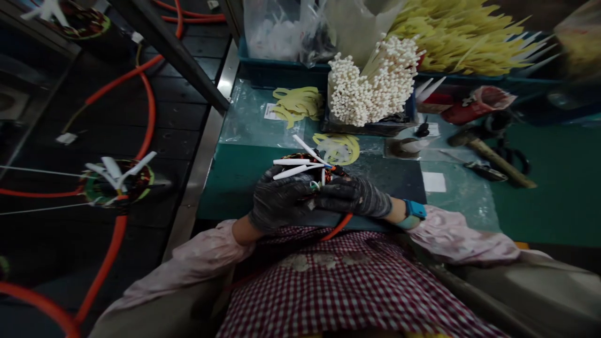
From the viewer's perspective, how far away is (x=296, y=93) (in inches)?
15.15

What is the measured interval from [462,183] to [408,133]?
0.663 ft

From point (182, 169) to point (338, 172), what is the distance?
357 mm

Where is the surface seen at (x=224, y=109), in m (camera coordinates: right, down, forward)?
(-0.186, -0.201, 0.370)

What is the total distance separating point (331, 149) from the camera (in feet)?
1.177

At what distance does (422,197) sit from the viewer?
1.128ft

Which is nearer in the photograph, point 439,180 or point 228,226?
point 228,226

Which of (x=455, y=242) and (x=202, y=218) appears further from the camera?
(x=202, y=218)

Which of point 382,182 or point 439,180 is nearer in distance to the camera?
point 382,182

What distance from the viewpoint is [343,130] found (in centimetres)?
35.5

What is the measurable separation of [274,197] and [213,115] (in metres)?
0.337

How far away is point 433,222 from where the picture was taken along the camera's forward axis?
249mm

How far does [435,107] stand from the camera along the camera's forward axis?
36.9cm

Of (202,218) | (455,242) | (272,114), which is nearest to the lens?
(455,242)

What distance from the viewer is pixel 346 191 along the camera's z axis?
0.208 meters

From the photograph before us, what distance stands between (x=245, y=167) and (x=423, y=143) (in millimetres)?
393

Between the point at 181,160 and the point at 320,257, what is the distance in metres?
0.405

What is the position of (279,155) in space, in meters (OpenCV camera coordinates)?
(-0.046, -0.048, 0.363)

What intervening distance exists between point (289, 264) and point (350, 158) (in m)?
0.301

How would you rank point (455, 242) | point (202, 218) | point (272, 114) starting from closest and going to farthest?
point (455, 242) < point (202, 218) < point (272, 114)

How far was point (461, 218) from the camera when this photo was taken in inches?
9.84

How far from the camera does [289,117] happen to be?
0.373 metres

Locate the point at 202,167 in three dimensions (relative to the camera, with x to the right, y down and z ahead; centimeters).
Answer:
(-22.7, -0.8, 34.9)
